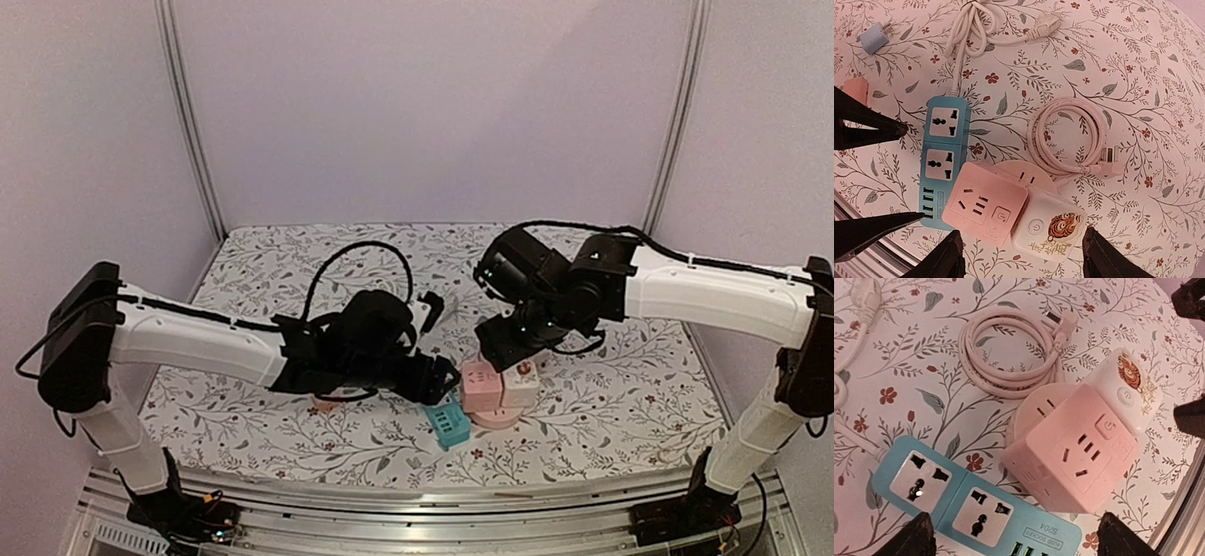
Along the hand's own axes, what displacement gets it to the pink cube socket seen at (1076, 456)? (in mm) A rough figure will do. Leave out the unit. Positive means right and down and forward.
[33, -5, 44]
